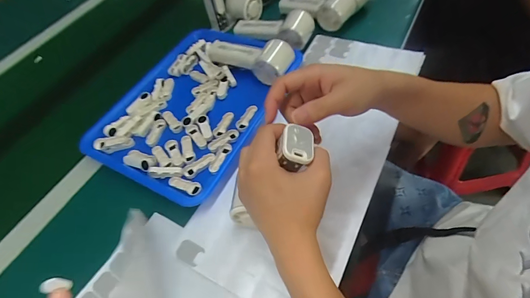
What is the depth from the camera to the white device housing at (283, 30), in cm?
56.9
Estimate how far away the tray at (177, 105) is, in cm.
50.3
